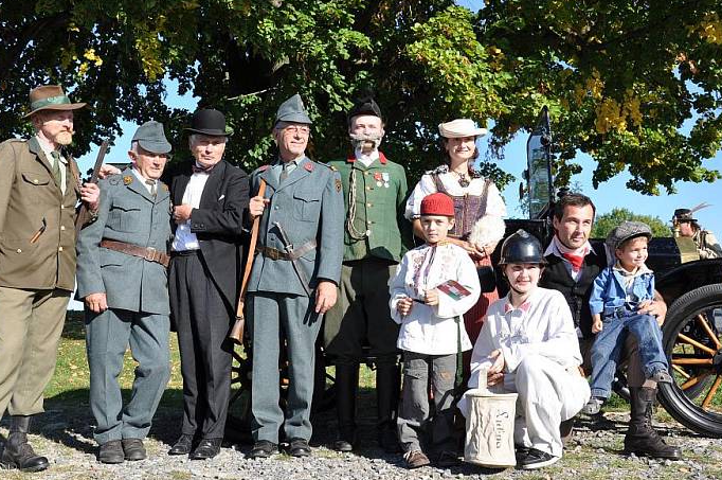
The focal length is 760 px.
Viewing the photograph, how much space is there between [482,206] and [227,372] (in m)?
1.98

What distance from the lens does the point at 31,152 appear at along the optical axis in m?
4.64

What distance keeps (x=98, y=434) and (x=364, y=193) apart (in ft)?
7.51

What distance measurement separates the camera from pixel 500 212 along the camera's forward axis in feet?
16.4

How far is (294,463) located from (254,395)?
50 cm

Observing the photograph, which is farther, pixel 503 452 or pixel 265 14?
pixel 265 14

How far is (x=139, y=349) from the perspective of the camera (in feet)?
16.1

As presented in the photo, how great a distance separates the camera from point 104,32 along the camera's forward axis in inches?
494

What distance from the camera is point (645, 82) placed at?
39.4 feet

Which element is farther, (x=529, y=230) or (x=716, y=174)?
(x=716, y=174)

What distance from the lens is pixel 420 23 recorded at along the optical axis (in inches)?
418

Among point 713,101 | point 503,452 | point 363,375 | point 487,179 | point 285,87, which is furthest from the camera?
point 713,101

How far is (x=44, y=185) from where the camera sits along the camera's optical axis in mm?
4625

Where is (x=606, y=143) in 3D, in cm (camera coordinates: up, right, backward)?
(190, 482, -1503)

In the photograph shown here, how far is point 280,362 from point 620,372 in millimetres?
2324

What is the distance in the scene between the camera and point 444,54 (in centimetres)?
998

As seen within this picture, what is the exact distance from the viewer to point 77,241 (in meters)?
4.84

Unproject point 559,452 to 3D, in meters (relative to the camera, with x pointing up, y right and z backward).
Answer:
(-1.22, 1.14, -4.38)

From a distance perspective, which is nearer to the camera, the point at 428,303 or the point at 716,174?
the point at 428,303

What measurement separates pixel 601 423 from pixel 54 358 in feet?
12.4

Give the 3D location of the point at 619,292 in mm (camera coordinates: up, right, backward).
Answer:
(-338, 1651, -4871)

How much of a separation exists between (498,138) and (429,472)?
10.8 m

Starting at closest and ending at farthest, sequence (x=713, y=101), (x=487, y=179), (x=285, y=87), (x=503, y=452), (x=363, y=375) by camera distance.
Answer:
1. (x=503, y=452)
2. (x=487, y=179)
3. (x=363, y=375)
4. (x=285, y=87)
5. (x=713, y=101)
